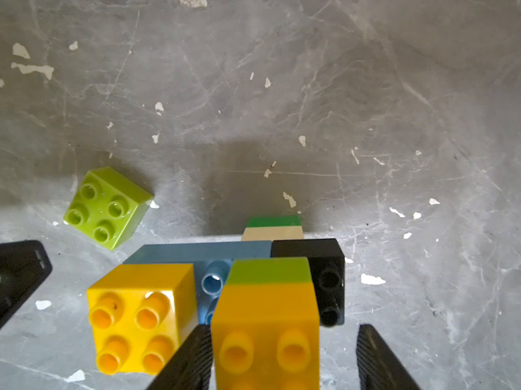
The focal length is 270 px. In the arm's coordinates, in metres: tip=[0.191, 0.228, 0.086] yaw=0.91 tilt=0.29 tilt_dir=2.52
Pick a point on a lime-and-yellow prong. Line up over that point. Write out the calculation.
Lime-and-yellow prong: at (267, 319)
Where the gripper would land: (282, 338)
Error right in the picture ≈ -0.004 m
Error up in the picture ≈ 0.016 m
Picture right, in the arm's axes = (cos(yaw), sin(yaw)) = (cos(0.91), sin(0.91)) = (0.614, 0.790)
Picture up, in the arm's axes = (-sin(yaw), cos(yaw)) = (-0.790, 0.614)
Move = error right × picture right + error up × picture up = -0.004 × (0.614, 0.790) + 0.016 × (-0.790, 0.614) = (-0.015, 0.007) m
New position = tip + move = (0.191, 0.228) + (-0.015, 0.007) = (0.176, 0.235) m
Length of the move = √((-0.015)² + 0.007²) = 0.017 m
Lined up before the move (within 0.02 m)? 0.017 < 0.02, so yes
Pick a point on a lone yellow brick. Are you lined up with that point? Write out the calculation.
Lone yellow brick: at (139, 314)
Where the gripper would land: (282, 338)
Error right in the picture ≈ -0.050 m
Error up in the picture ≈ 0.008 m
Picture right, in the arm's axes = (cos(yaw), sin(yaw)) = (cos(0.91), sin(0.91)) = (0.614, 0.790)
Picture up, in the arm's axes = (-sin(yaw), cos(yaw)) = (-0.790, 0.614)
Move = error right × picture right + error up × picture up = -0.050 × (0.614, 0.790) + 0.008 × (-0.790, 0.614) = (-0.037, -0.035) m
New position = tip + move = (0.191, 0.228) + (-0.037, -0.035) = (0.154, 0.193) m
Length of the move = √((-0.037)² + (-0.035)²) = 0.051 m
Lined up (within 0.02 m)? 0.051 ≥ 0.02, so no
